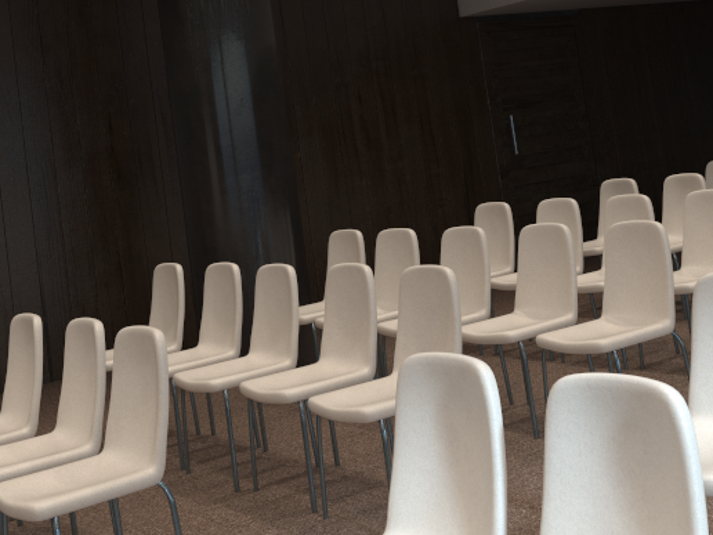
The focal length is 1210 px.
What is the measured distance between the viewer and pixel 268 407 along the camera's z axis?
7191mm

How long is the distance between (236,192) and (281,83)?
0.85 meters

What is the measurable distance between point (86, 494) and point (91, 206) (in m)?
5.60

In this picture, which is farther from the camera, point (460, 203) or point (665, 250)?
point (460, 203)

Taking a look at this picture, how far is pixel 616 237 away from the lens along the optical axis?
18.5 ft

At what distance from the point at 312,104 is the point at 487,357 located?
347 centimetres

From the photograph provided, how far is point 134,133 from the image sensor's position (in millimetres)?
9466

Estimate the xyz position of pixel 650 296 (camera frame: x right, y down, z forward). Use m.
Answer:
(1.31, 0.12, 5.50)

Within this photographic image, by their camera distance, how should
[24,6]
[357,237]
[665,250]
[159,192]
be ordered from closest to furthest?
[665,250] → [357,237] → [24,6] → [159,192]

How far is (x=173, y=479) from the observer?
19.4 ft

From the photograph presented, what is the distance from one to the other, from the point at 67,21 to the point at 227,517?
517 centimetres

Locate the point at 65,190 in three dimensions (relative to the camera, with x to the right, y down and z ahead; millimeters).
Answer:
(-2184, -582, 9171)

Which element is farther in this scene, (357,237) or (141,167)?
(141,167)

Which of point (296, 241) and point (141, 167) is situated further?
point (141, 167)

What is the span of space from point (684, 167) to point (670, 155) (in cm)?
24

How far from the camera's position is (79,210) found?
9.23 meters

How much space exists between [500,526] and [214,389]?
2.89 meters

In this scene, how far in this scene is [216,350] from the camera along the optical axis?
642 cm

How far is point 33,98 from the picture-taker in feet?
29.6

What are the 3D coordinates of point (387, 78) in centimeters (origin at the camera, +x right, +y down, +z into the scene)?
(28, -169, 1080)

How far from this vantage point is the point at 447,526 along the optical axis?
297cm

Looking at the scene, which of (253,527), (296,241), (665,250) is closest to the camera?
(253,527)

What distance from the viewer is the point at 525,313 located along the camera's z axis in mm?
6142
